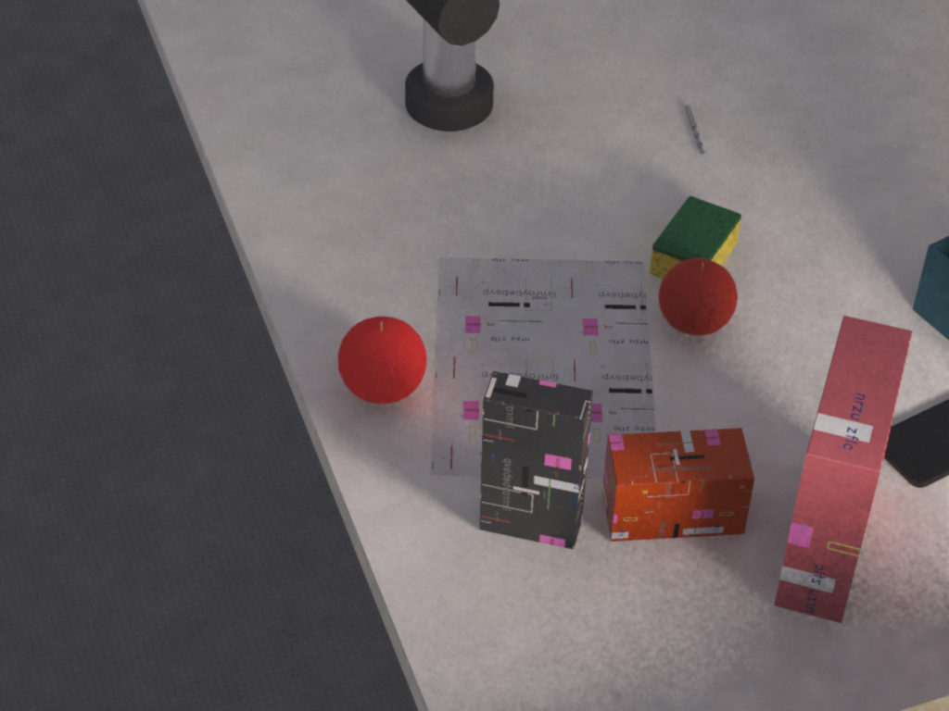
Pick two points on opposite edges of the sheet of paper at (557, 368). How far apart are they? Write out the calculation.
Physical size ≈ 20.9 cm
Edge pixels: (435, 366), (651, 370)
Size in pixels = √((651 − 435)² + (370 − 366)²) = 216 px
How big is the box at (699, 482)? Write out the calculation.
Physical size ≈ 13.6 cm
Edge pixels: (602, 488), (754, 480)
Size in pixels = √((754 − 602)² + (488 − 480)²) = 152 px
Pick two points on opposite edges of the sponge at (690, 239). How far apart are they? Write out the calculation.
Physical size ≈ 6.8 cm
Edge pixels: (668, 223), (721, 263)
Size in pixels = √((721 − 668)² + (263 − 223)²) = 66 px
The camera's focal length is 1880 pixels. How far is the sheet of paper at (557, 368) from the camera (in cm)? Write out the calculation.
Distance = focal length × physical size / size in pixels = 1880 × 20.9 / 216 = 181.9 cm
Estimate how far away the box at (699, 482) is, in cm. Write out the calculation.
Distance = focal length × physical size / size in pixels = 1880 × 13.6 / 152 = 168.2 cm
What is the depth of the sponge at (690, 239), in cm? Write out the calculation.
Distance = focal length × physical size / size in pixels = 1880 × 6.8 / 66 = 193.7 cm
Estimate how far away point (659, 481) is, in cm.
161.9
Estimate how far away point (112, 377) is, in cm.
271.8
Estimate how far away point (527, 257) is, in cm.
193.4
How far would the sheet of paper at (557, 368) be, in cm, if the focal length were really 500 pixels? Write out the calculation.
Distance = focal length × physical size / size in pixels = 500 × 20.9 / 216 = 48.4 cm
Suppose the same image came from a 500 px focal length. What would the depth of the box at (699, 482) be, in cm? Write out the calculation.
Distance = focal length × physical size / size in pixels = 500 × 13.6 / 152 = 44.7 cm
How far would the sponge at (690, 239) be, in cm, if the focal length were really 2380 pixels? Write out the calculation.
Distance = focal length × physical size / size in pixels = 2380 × 6.8 / 66 = 245.2 cm
